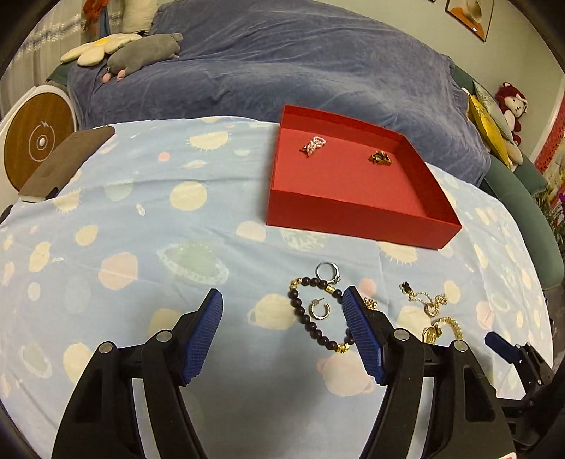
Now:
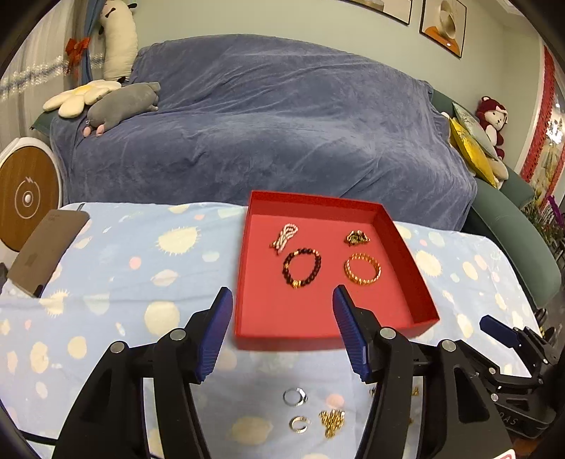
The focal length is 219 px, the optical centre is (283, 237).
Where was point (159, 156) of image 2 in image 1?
[182, 94]
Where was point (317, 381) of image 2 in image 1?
[350, 262]
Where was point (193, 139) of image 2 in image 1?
[218, 79]
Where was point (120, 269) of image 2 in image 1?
[147, 162]
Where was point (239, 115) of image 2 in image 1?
[263, 63]
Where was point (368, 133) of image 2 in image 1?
[388, 92]
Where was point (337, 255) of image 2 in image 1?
[361, 166]
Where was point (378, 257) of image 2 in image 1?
[399, 177]
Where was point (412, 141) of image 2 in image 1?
[430, 107]
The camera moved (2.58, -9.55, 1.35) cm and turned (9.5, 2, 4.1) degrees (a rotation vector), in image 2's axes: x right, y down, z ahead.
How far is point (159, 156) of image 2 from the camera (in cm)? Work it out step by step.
Match in image 1: (182, 94)
Lens distortion: too large to triangulate
Depth by eye ≈ 68.4 cm
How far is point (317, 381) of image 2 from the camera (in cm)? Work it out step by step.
Match in image 1: (350, 262)
Lens distortion: too large to triangulate
Depth by eye ≈ 19.4 cm
